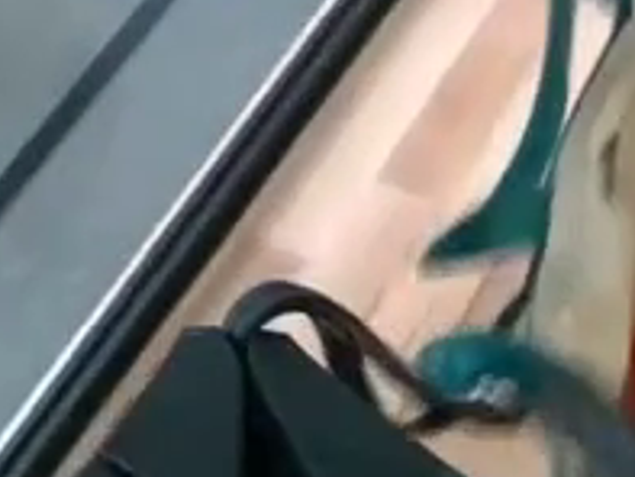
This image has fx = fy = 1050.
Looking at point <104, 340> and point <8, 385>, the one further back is point <8, 385>.
